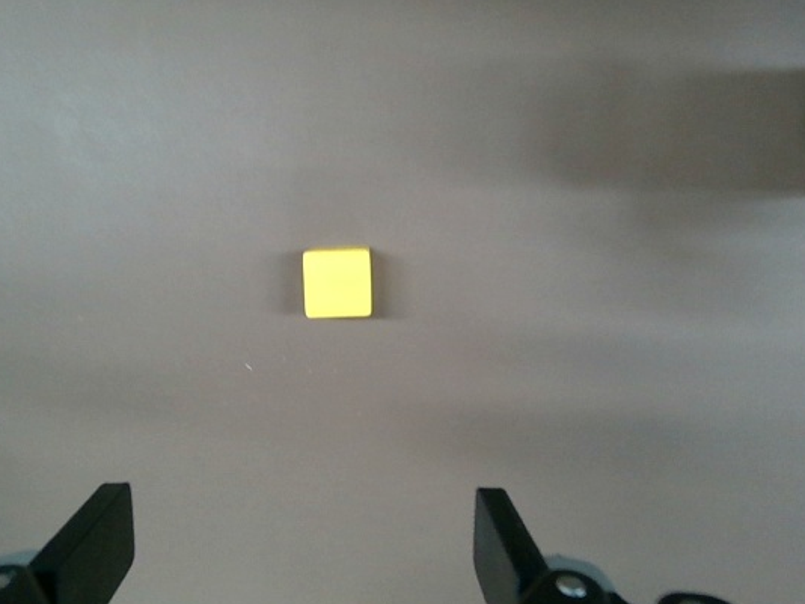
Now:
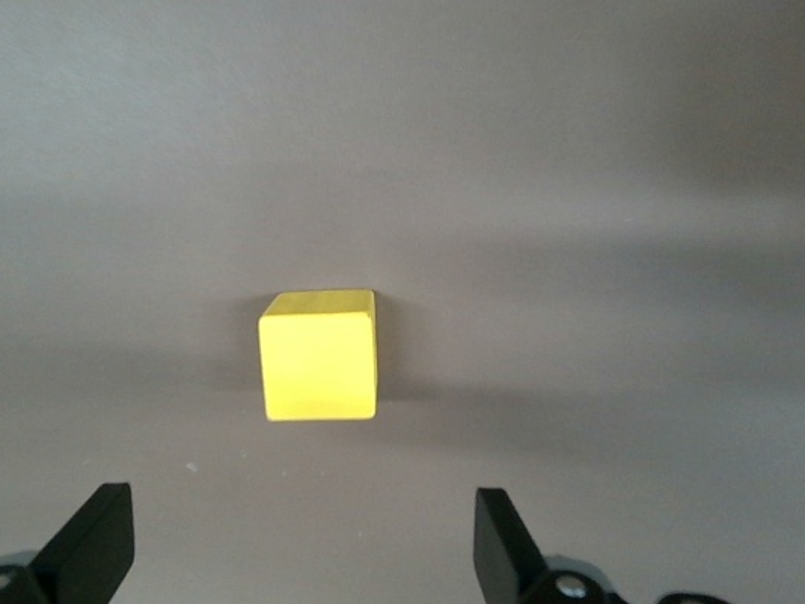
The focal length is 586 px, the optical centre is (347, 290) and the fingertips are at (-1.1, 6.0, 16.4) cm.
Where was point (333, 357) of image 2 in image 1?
[346, 279]
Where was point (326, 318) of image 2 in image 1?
[343, 253]
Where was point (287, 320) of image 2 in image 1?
[319, 253]
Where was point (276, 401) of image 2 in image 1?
[311, 307]
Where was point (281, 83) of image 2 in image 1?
[314, 120]
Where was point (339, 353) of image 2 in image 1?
[350, 276]
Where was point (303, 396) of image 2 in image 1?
[328, 304]
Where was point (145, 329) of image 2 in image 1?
[226, 271]
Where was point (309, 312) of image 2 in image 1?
[333, 251]
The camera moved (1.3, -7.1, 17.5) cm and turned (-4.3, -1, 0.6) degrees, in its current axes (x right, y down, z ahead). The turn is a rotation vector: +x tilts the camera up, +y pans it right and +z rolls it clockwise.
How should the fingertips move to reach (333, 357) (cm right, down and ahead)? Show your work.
In image 1: (346, 279)
Lens distortion: small
Without the rotation = (346, 279) rotated by (4.3, 1, -0.6) degrees = (356, 235)
Parallax in y = 235 − 357 = -122 px
Pixels from centre = 235 − 290 = -55 px
Depth = (focal length × move down − pixels from centre × move ahead) ÷ parallax = (586 × (-7.1) − (-55) × 17.5) ÷ (-122) = (-4160.6 − (-962.5)) ÷ (-122) = -3198.1 ÷ (-122) = 26.2 cm
Right of the camera = (x − centre x) × depth ÷ focal length = (333 − 347) × 26.2 ÷ 586 = -0.6 cm
Down from the camera = (y − centre y) × depth ÷ focal length = (357 − 290) × 26.2 ÷ 586 = 3.0 cm
Offset = (right, down, depth) − fingertips = (-0.6, 3.0, 26.2) − (-1.1, 6.0, 16.4) = (0.5, -3.0, 9.8) cm
Between the fingers? no
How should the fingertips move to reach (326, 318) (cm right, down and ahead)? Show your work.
In image 1: (343, 253)
Lens distortion: small
Without the rotation = (343, 253) rotated by (4.3, 1, -0.6) degrees = (353, 209)
Parallax in y = 209 − 318 = -109 px
Pixels from centre = 209 − 290 = -81 px
Depth = (focal length × move down − pixels from centre × move ahead) ÷ parallax = (586 × (-7.1) − (-81) × 17.5) ÷ (-109) = (-4160.6 − (-1417.5)) ÷ (-109) = -2743.1 ÷ (-109) = 25.2 cm
Right of the camera = (x − centre x) × depth ÷ focal length = (326 − 347) × 25.2 ÷ 586 = -0.9 cm
Down from the camera = (y − centre y) × depth ÷ focal length = (318 − 290) × 25.2 ÷ 586 = 1.2 cm
Offset = (right, down, depth) − fingertips = (-0.9, 1.2, 25.2) − (-1.1, 6.0, 16.4) = (0.2, -4.8, 8.8) cm
Between the fingers? no
